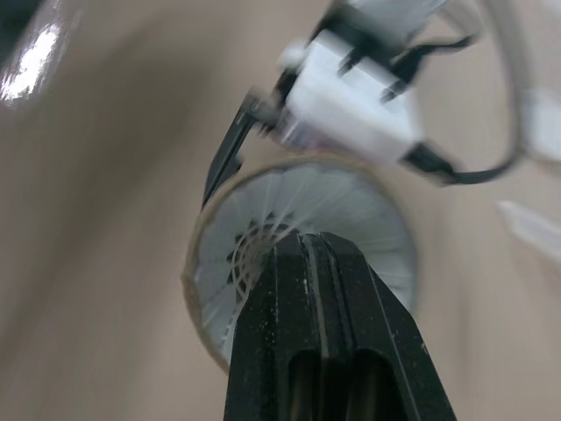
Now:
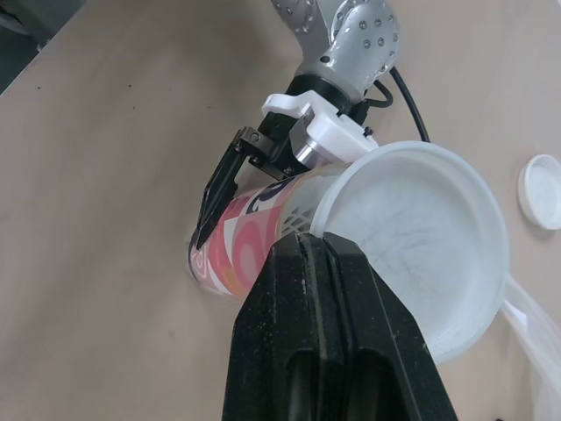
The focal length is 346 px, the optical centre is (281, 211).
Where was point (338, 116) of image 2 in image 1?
moved
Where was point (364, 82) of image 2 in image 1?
moved
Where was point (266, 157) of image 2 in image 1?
moved
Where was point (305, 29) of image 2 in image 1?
moved
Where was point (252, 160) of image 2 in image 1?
moved
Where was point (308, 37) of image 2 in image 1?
moved
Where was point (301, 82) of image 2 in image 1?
moved
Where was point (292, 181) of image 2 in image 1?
moved
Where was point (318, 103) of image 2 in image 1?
moved
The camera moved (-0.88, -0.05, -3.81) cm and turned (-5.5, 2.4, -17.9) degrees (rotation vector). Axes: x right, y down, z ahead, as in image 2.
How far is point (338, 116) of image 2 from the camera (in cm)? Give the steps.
In image 1: it moved, so can't triangulate
Estimated depth ~ 19.6 cm
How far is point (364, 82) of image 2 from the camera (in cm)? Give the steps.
In image 1: it moved, so can't triangulate
Estimated depth ~ 23.3 cm
